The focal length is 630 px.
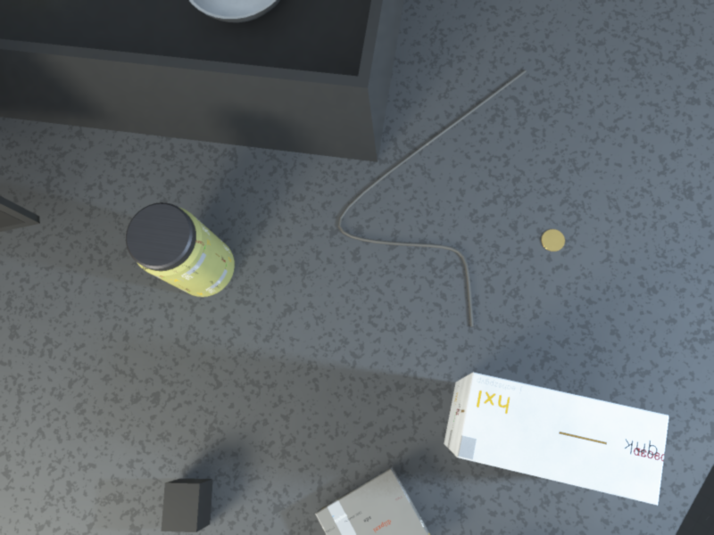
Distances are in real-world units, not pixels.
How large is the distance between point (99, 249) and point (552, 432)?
0.527 meters

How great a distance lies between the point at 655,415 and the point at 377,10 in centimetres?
40.6

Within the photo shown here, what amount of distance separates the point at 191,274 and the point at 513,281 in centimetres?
33.3

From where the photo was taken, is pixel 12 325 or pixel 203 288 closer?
pixel 203 288

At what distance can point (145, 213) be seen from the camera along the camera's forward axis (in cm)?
57.7

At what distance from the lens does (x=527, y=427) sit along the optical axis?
0.463m

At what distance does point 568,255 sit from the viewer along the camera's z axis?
0.675 meters

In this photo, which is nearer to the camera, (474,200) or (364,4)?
(474,200)

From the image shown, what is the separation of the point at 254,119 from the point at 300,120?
51mm

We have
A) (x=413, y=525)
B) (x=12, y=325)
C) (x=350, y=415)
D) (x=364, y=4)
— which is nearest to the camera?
(x=413, y=525)

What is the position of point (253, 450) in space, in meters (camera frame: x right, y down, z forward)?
(-0.107, 0.191, 0.658)

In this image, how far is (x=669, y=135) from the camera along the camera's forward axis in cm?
69.5

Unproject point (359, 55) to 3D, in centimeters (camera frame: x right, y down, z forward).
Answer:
(0.3, -25.0, 74.4)

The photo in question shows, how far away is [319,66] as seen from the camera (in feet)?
2.445

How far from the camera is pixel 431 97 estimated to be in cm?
72.8

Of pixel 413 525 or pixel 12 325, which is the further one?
pixel 12 325

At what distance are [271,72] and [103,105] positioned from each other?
0.232 metres

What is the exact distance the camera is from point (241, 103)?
623 mm

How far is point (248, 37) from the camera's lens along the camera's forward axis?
76.1 centimetres

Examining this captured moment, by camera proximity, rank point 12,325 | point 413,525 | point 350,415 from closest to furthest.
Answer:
point 413,525, point 350,415, point 12,325

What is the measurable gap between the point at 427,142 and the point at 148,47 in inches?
14.19

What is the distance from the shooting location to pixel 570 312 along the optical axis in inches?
26.07

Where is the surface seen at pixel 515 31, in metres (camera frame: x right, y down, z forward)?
(0.185, -0.275, 0.738)
